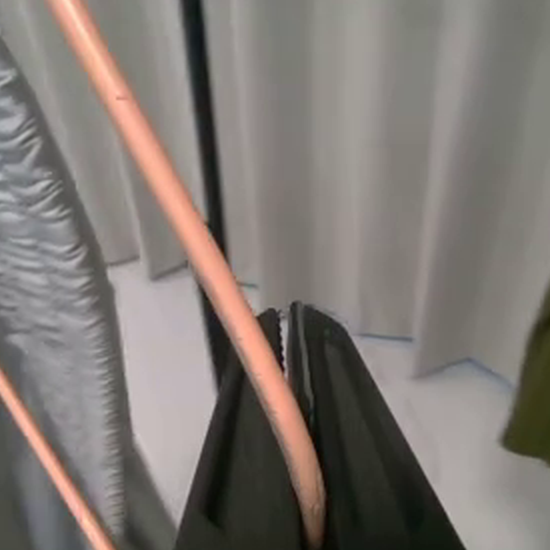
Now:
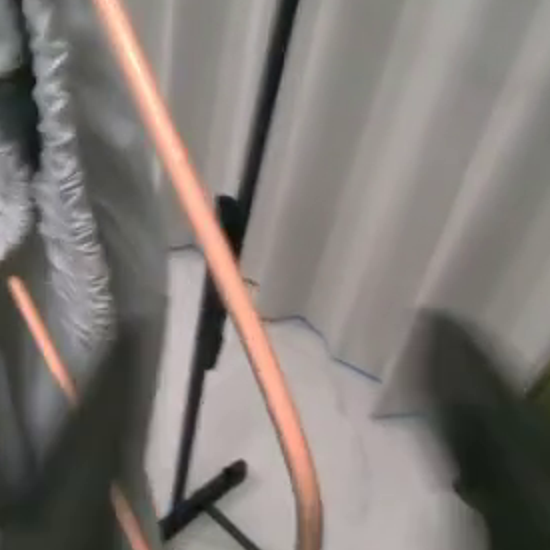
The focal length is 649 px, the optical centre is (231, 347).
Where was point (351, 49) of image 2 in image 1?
[277, 25]
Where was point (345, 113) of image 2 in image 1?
[292, 89]
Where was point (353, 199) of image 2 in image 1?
[327, 171]
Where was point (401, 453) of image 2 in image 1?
[454, 406]
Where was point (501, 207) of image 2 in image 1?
[478, 134]
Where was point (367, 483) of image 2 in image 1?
[429, 447]
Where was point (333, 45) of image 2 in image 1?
[258, 27]
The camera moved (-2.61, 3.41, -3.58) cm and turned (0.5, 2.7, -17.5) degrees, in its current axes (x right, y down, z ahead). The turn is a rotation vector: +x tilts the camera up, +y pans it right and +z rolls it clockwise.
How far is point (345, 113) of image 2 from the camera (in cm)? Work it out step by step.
Match in image 1: (292, 89)
Lens distortion: small
Corrected for the turn = (292, 89) rotated by (-0.5, -2.7, 17.5) degrees = (335, 122)
Shift in x = 335 - 345 = -10 px
Pixels from centre = 335 - 231 = 104 px
Depth = (focal length * move right - pixels from centre * move ahead) / shift = (649 * (-2.61) - 104 * (-3.58)) / (-10) = (-1693.89 - (-372.32)) / (-10) = -1321.57 / (-10) = 132.2 cm
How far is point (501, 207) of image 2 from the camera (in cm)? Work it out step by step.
Match in image 1: (478, 134)
Lens distortion: small
Corrected for the turn = (478, 134) rotated by (-0.5, -2.7, 17.5) degrees = (494, 222)
Shift in y = 222 - 207 = 15 px
Pixels from centre = 222 - 347 = -125 px
Depth = (focal length * move down - pixels from centre * move ahead) / shift = (649 * 3.41 - (-125) * (-3.58)) / 15 = (2213.09 - 447.5) / 15 = 1765.59 / 15 = 117.7 cm
